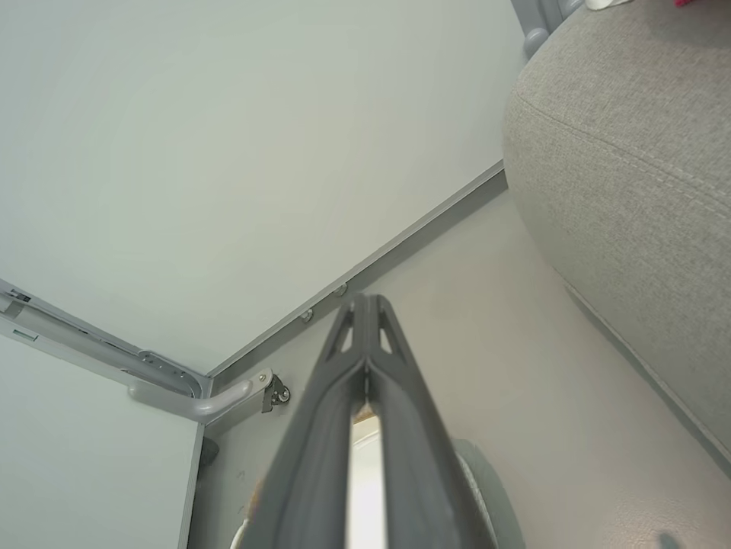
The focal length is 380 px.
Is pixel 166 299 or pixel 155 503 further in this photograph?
pixel 166 299

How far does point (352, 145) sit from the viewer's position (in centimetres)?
62.7

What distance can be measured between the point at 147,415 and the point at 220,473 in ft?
0.711

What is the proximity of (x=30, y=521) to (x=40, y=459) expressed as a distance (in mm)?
87

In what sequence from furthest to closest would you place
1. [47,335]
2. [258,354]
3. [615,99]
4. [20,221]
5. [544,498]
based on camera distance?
[258,354], [47,335], [20,221], [544,498], [615,99]

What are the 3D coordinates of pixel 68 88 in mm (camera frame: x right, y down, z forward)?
(-419, -262, 495)

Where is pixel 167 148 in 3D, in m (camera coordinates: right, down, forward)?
(-0.315, -0.200, 0.576)

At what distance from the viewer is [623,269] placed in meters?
0.254

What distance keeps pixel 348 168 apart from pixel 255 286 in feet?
1.036

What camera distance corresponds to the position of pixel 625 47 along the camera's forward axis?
248 millimetres

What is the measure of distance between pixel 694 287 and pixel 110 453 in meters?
0.815

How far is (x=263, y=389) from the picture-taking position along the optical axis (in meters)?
0.773

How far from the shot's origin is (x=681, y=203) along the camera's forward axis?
0.197m

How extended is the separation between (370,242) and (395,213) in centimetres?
8.1

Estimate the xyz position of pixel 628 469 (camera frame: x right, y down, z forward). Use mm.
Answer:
(281, 208, 399)

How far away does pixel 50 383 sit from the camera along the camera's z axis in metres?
0.608

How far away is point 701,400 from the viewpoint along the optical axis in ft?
0.831

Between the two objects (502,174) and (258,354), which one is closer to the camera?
(502,174)

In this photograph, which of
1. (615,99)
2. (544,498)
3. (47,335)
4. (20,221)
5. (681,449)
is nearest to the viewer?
(615,99)

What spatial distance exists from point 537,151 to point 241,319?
0.696 m

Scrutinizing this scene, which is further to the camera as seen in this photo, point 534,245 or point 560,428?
point 534,245

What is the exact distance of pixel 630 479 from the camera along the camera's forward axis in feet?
1.292

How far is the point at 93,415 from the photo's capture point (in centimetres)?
63.8
